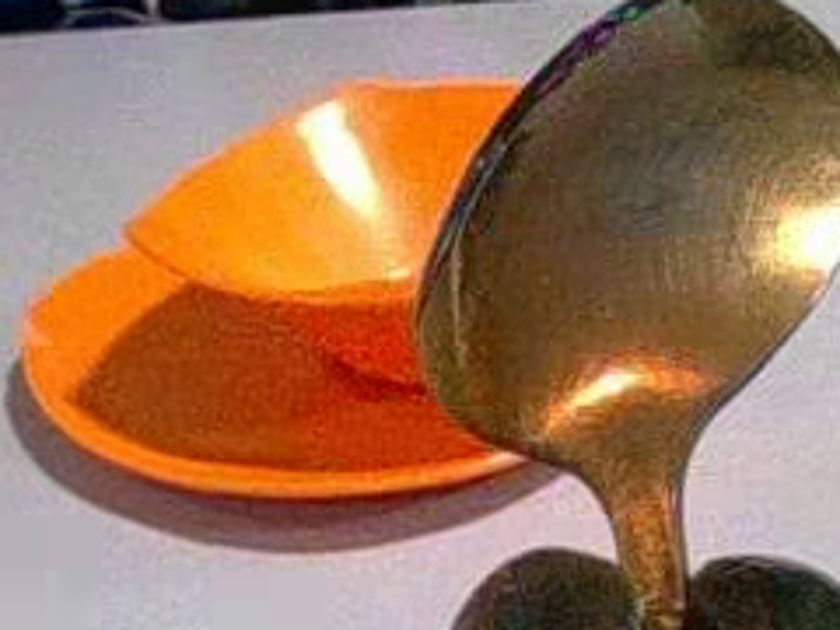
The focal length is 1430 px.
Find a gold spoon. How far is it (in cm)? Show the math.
Position in the image: (642, 229)
Edges: (452, 194), (780, 345)
Apparent size = sqrt((780 - 452)^2 + (345 - 194)^2) = 361 px
True size: about 3.1 cm
Depth = focal length * true size / apparent size = 1430 * 3.1 / 361 = 12.3 cm
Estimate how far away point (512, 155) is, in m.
0.121
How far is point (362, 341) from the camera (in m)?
0.387
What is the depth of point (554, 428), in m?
0.118
